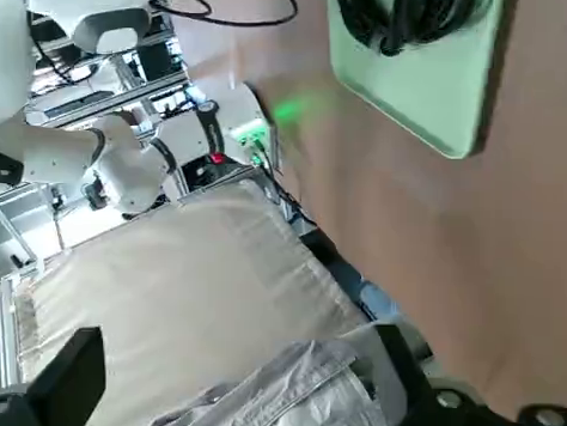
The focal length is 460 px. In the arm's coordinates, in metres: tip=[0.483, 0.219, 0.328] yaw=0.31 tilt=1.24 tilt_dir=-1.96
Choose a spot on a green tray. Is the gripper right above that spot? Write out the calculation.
Green tray: at (428, 86)
Going straight down, the gripper lands: right of the picture
Gap right in the picture ≈ -0.208 m
Gap up in the picture ≈ -0.211 m
Picture right, in the arm's axes = (cos(yaw), sin(yaw)) = (cos(0.31), sin(0.31)) = (0.952, 0.305)
Picture up, in the arm's axes = (-sin(yaw), cos(yaw)) = (-0.305, 0.952)
Move = gap right × picture right + gap up × picture up = -0.208 × (0.952, 0.305) + (-0.211) × (-0.305, 0.952) = (-0.134, -0.264) m
Target = tip + move = (0.483, 0.219) + (-0.134, -0.264) = (0.349, -0.045) m
Distance to move = √((-0.134)² + (-0.264)²) = 0.296 m
Lined up (within 0.02 m)? 0.296 ≥ 0.02, so no
